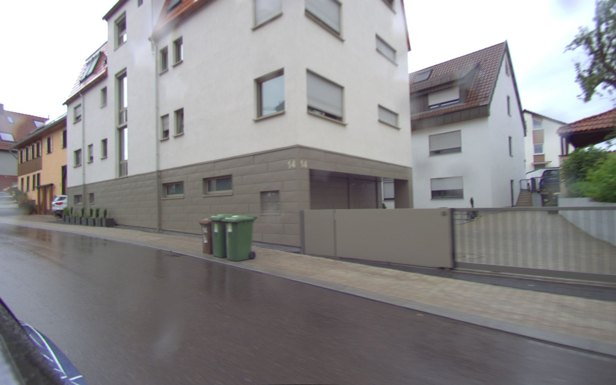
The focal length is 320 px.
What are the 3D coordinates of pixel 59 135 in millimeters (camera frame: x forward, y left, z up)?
(25226, 19230, 4282)

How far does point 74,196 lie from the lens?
21.0m

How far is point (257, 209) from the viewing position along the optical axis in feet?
32.3

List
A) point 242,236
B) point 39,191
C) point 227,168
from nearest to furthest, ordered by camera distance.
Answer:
1. point 242,236
2. point 227,168
3. point 39,191

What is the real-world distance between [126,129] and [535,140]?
41052mm

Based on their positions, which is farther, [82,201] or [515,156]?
[515,156]

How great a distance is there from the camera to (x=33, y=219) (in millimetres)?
23859

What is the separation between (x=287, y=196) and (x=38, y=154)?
30658 millimetres

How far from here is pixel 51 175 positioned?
26.3 meters

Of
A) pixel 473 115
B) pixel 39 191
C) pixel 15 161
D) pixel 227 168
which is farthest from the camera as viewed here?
pixel 15 161

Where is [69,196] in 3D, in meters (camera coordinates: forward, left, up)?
(21.79, 15.90, -0.36)

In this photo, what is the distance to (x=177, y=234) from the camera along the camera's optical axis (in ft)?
42.4

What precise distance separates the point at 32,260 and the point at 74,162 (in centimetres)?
1626

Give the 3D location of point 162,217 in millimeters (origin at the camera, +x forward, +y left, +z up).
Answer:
(13623, 5976, -1067)

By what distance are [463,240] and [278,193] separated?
5.04 m

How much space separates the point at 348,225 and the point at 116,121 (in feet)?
49.6

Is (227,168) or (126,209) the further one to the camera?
(126,209)

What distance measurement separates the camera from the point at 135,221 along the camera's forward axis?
15291mm

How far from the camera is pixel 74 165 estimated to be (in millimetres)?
21392

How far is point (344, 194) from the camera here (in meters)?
13.6

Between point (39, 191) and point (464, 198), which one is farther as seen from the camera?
point (39, 191)

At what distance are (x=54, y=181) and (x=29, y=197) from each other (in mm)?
6965

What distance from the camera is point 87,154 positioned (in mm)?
19635
